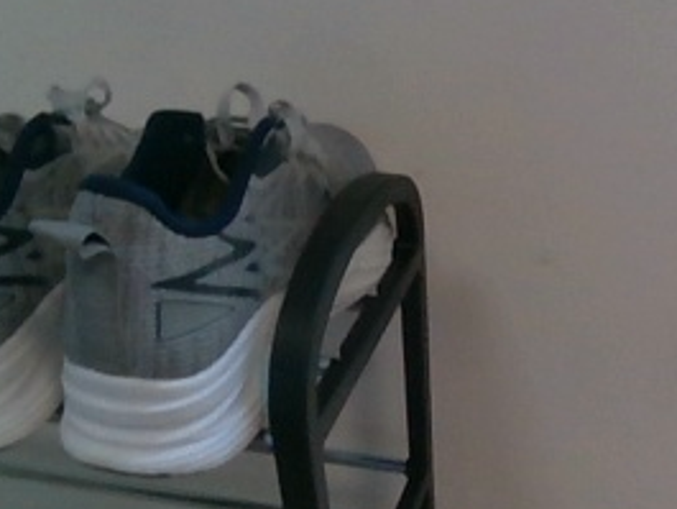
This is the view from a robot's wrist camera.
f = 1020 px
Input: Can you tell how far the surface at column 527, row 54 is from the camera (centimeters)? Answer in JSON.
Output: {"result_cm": 53.9}
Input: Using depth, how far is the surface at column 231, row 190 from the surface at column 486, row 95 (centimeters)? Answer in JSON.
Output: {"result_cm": 21.3}
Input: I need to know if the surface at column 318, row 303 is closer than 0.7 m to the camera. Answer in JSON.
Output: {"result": true}
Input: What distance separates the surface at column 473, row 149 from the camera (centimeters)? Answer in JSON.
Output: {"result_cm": 57.1}
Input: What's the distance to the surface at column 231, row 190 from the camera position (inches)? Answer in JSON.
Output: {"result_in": 15.4}
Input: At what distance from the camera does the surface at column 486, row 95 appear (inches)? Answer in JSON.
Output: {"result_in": 21.9}
